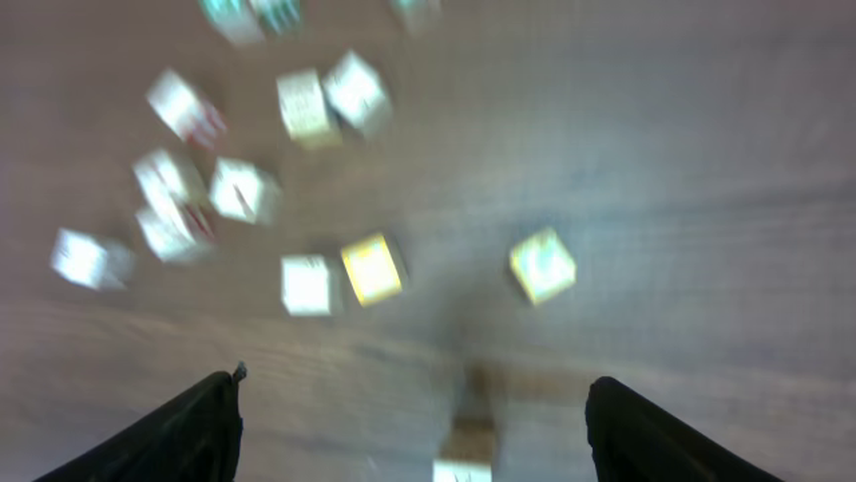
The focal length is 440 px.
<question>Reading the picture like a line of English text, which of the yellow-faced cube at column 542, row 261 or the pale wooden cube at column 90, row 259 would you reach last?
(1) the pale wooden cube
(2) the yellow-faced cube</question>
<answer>2</answer>
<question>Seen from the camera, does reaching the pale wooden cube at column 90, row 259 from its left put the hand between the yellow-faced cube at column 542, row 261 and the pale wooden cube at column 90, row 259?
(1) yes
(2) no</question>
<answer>2</answer>
